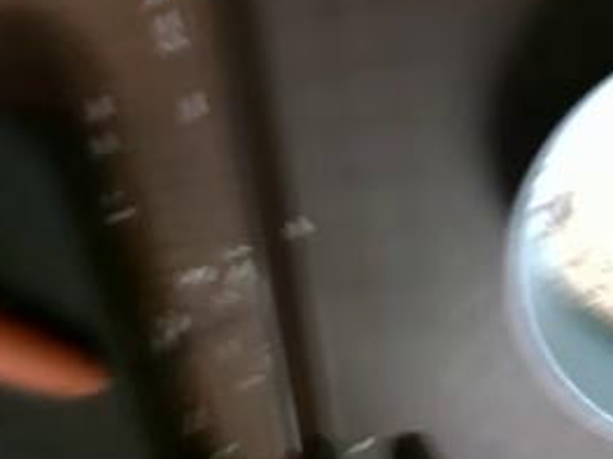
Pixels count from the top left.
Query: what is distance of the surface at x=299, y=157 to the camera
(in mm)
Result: Roughly 242 mm from the viewpoint.
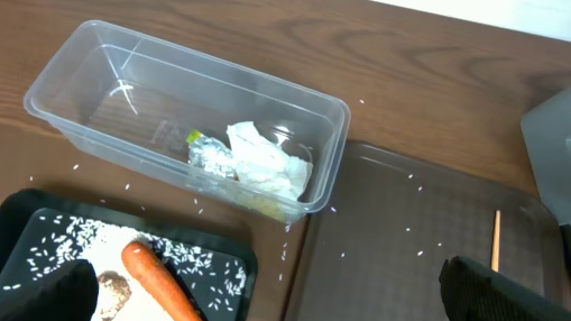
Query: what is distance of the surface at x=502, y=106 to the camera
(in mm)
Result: Roughly 550 mm from the viewpoint.
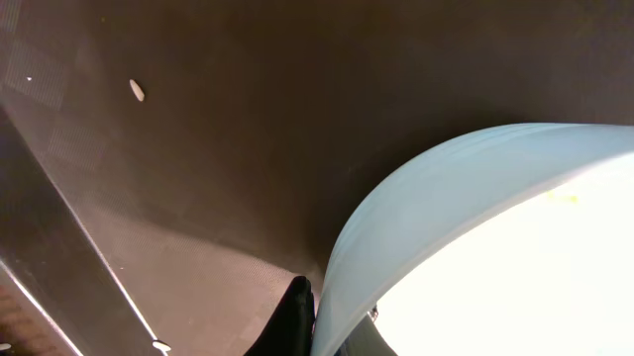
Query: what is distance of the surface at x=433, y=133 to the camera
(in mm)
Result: Roughly 86 mm from the viewpoint.
